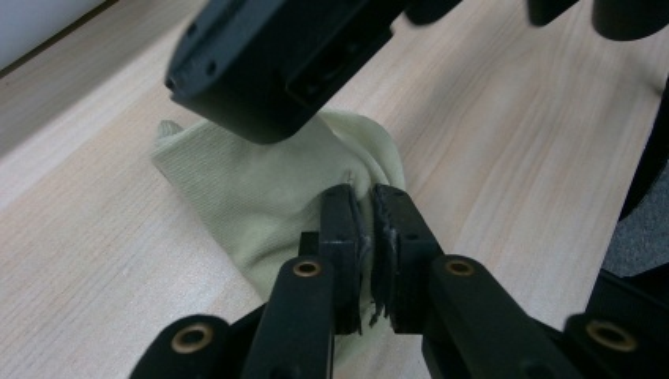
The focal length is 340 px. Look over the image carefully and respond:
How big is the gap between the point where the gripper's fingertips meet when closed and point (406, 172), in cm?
3.7

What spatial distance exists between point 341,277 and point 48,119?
0.466ft

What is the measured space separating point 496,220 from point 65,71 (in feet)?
0.63

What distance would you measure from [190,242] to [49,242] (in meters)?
0.05

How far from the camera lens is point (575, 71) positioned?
0.17 meters

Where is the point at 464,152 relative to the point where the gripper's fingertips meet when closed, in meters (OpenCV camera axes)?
(0.046, -0.023, 0.033)

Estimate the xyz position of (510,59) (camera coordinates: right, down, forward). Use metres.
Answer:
(0.087, -0.065, 0.169)

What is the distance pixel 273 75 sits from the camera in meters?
0.06

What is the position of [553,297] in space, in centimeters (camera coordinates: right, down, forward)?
(8.0, 4.0, 12.5)

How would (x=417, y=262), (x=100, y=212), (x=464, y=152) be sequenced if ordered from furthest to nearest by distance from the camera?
(x=464, y=152) → (x=100, y=212) → (x=417, y=262)

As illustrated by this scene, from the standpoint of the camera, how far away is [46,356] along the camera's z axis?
107 millimetres

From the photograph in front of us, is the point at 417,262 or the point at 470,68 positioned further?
the point at 470,68

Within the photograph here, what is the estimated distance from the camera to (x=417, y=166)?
14.2cm

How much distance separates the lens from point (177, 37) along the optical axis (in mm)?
159

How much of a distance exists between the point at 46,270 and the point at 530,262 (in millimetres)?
174

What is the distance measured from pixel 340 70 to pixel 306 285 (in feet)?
0.13

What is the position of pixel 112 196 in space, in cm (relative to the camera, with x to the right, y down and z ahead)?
(-8.3, 0.3, 12.8)

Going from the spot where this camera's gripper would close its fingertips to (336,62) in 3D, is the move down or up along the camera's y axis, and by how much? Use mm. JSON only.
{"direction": "up", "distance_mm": 31}

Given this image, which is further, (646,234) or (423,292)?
(646,234)

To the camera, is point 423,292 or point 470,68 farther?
point 470,68

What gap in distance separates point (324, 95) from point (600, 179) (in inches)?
5.53

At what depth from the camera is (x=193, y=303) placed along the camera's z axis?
11.6cm

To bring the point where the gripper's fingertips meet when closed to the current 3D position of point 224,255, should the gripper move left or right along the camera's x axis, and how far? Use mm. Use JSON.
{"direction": "left", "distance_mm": 49}

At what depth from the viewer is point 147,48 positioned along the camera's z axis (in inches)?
6.09

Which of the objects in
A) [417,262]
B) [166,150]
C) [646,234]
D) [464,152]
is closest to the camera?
[417,262]

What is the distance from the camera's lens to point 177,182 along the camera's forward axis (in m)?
0.10

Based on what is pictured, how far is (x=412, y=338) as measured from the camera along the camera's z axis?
0.11 meters
